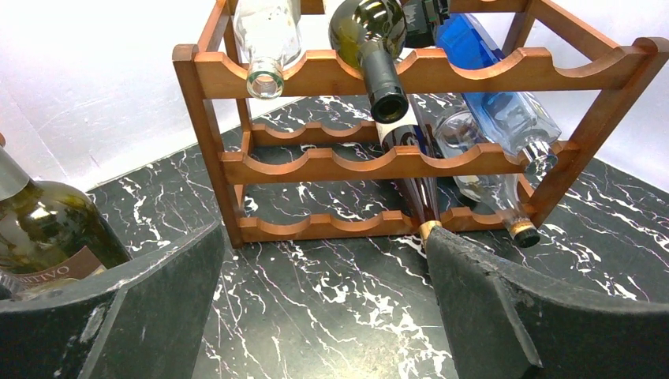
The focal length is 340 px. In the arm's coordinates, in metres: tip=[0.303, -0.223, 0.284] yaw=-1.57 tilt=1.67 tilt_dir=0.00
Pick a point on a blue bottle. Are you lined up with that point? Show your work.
Blue bottle: pixel (517, 124)
Where the gripper would land if lowered straight down: below the picture
Offset right in the picture ≈ 0.216 m
Offset up in the picture ≈ 0.229 m
Picture right, in the arm's axes = (cos(yaw), sin(yaw)) = (cos(-1.57), sin(-1.57)) = (0.001, -1.000)
Picture up, in the arm's axes = (-sin(yaw), cos(yaw)) = (1.000, 0.001)
Move = offset right × picture right + offset up × picture up = 0.216 × (0.001, -1.000) + 0.229 × (1.000, 0.001) = (0.229, -0.216) m
Goal = tip + move = (0.303, -0.223) + (0.229, -0.216) = (0.532, -0.439) m
Length of the move = √(0.229² + (-0.216)²) = 0.315 m
Lined up (within 0.02 m)? 0.315 ≥ 0.02, so no
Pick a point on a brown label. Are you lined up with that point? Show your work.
Brown label: pixel (80, 266)
Where the gripper would land if lowered straight down: below the picture
Offset right in the picture ≈ -0.185 m
Offset up in the picture ≈ 0.050 m
Picture right, in the arm's axes = (cos(yaw), sin(yaw)) = (cos(-1.57), sin(-1.57)) = (0.001, -1.000)
Picture up, in the arm's axes = (-sin(yaw), cos(yaw)) = (1.000, 0.001)
Move = offset right × picture right + offset up × picture up = -0.185 × (0.001, -1.000) + 0.050 × (1.000, 0.001) = (0.050, 0.185) m
Goal = tip + move = (0.303, -0.223) + (0.050, 0.185) = (0.353, -0.038) m
Length of the move = √(0.050² + 0.185²) = 0.192 m
Lined up (within 0.02 m)? 0.192 ≥ 0.02, so no
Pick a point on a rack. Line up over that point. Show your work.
Rack: pixel (621, 70)
Where the gripper would land if lowered straight down: below the picture
Offset right in the picture ≈ 0.274 m
Offset up in the picture ≈ 0.209 m
Picture right, in the arm's axes = (cos(yaw), sin(yaw)) = (cos(-1.57), sin(-1.57)) = (0.001, -1.000)
Picture up, in the arm's axes = (-sin(yaw), cos(yaw)) = (1.000, 0.001)
Move = offset right × picture right + offset up × picture up = 0.274 × (0.001, -1.000) + 0.209 × (1.000, 0.001) = (0.209, -0.274) m
Goal = tip + move = (0.303, -0.223) + (0.209, -0.274) = (0.512, -0.497) m
Length of the move = √(0.209² + (-0.274)²) = 0.345 m
Already lined up (within 0.02 m)? 0.345 ≥ 0.02, so no
